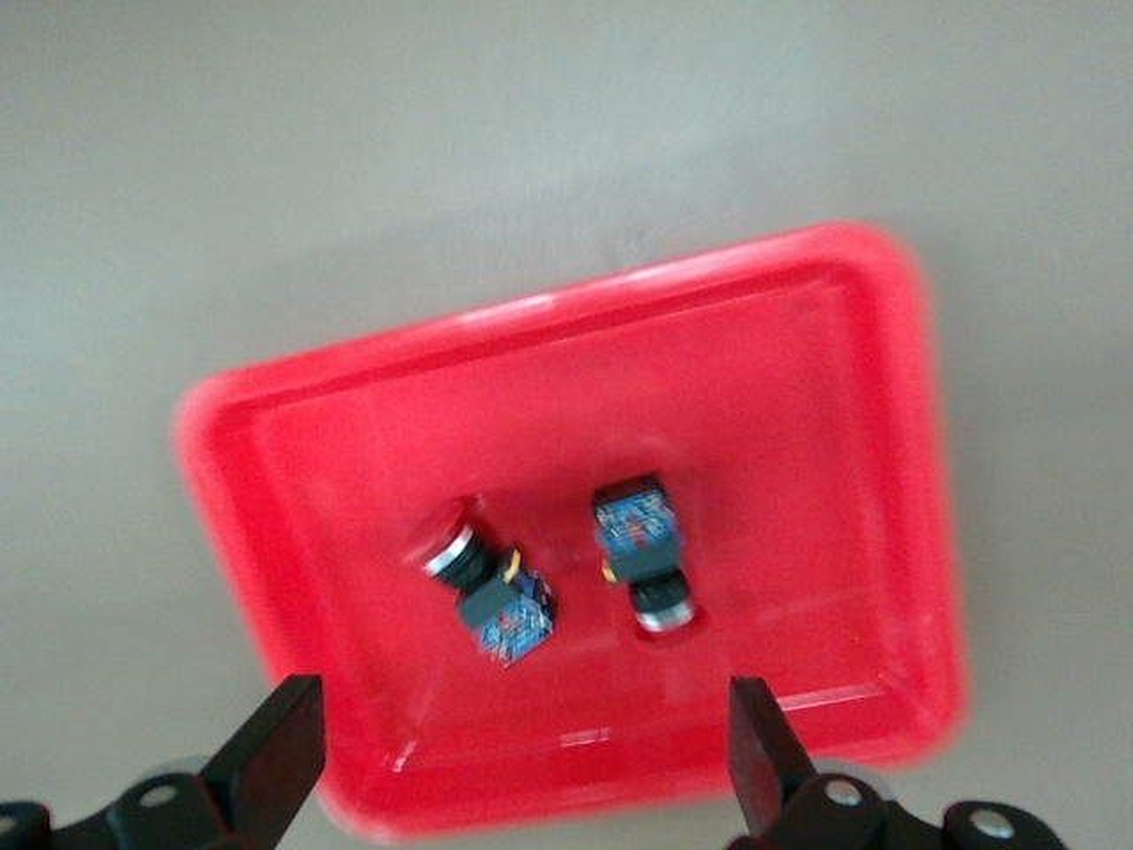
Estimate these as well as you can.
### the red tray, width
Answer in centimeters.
33.6

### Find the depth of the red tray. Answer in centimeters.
32.6

